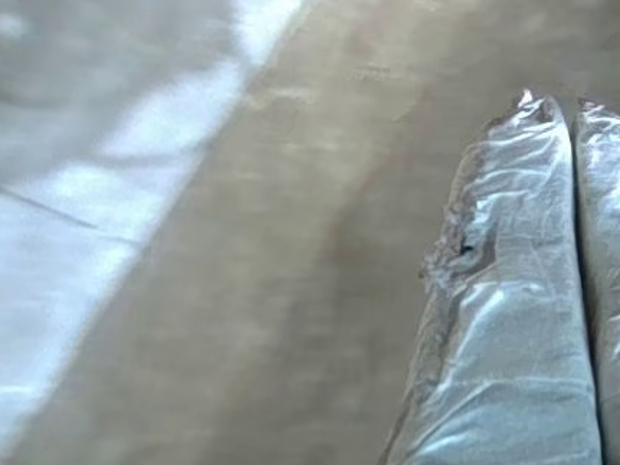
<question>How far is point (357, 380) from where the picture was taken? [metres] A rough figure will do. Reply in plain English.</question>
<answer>Seen from the camera, point (357, 380) lies at a depth of 0.46 metres.</answer>
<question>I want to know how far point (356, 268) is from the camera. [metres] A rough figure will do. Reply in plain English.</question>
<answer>From the lens, point (356, 268) is about 0.50 metres away.</answer>
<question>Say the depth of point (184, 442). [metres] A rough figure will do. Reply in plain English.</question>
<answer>By my estimate, point (184, 442) is 0.58 metres from the camera.</answer>
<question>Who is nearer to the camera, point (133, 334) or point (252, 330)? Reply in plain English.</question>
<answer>When point (133, 334) and point (252, 330) are compared by distance to the camera, the closer is point (252, 330).</answer>
